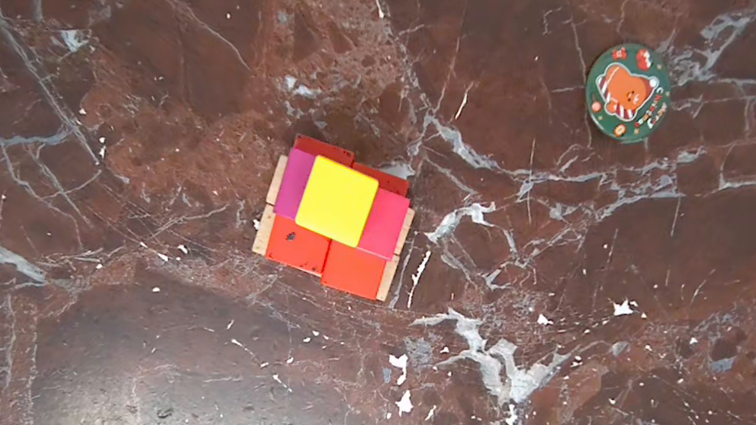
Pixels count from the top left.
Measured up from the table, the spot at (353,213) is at 6.5 centimeters.
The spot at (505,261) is 0.0 centimeters above the table.
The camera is 31.1 centimeters above the table.
